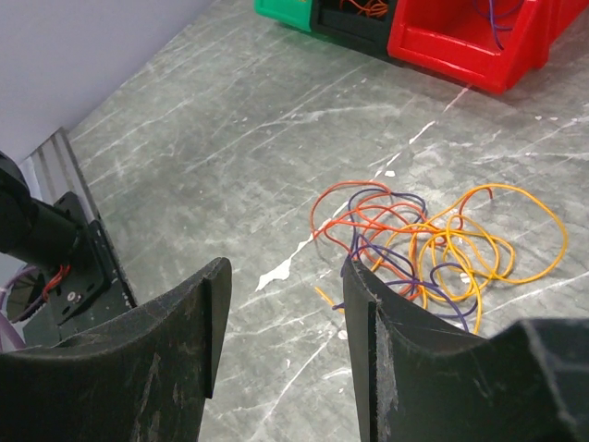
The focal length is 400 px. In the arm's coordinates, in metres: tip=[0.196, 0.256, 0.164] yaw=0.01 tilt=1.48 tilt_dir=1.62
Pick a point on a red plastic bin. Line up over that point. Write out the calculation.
Red plastic bin: pixel (443, 40)
Spot straight below the gripper: (388, 367)
Gap right in the picture ~ 0.088 m
Gap up in the picture ~ 0.243 m
Picture right, in the arm's axes = (cos(yaw), sin(yaw)) = (cos(0.01), sin(0.01)) = (1.000, 0.010)
Picture up, in the arm's axes = (-sin(yaw), cos(yaw)) = (-0.010, 1.000)
Move = gap right * picture right + gap up * picture up = 0.088 * (1.000, 0.010) + 0.243 * (-0.010, 1.000) = (0.086, 0.244) m
Goal = tip + move = (0.196, 0.256) + (0.086, 0.244) = (0.282, 0.500) m
Distance to move = sqrt(0.086**2 + 0.244**2) = 0.259 m
Lined up already (within 0.02 m)? 0.259 >= 0.02, so no
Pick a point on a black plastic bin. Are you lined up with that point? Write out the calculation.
Black plastic bin: pixel (356, 30)
Spot straight below the gripper: (388, 367)
Gap right in the picture ~ 0.016 m (measured parallel to the ground, though from here the point appears left of the landing spot)
Gap up in the picture ~ 0.321 m
Picture right, in the arm's axes = (cos(yaw), sin(yaw)) = (cos(0.01), sin(0.01)) = (1.000, 0.010)
Picture up, in the arm's axes = (-sin(yaw), cos(yaw)) = (-0.010, 1.000)
Move = gap right * picture right + gap up * picture up = 0.016 * (1.000, 0.010) + 0.321 * (-0.010, 1.000) = (0.013, 0.321) m
Goal = tip + move = (0.196, 0.256) + (0.013, 0.321) = (0.209, 0.577) m
Distance to move = sqrt(0.013**2 + 0.321**2) = 0.321 m
Lined up (within 0.02 m)? 0.321 >= 0.02, so no
